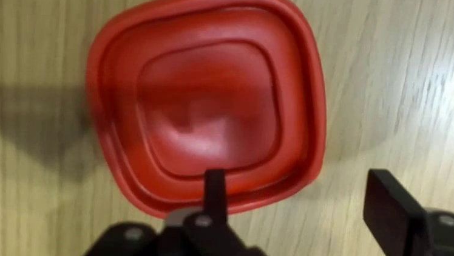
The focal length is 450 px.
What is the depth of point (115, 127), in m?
0.214
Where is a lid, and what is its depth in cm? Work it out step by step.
Pixel: (210, 103)
Edge pixels: (95, 125), (323, 80)
Size in the image = sqrt((323 - 95)^2 + (125 - 80)^2) = 232 px
Physical size ≈ 11.0 cm
Depth = focal length * physical size / size in the image = 450 * 11.0 / 232 = 21.3 cm
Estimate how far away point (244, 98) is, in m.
0.213
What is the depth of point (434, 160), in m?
0.248
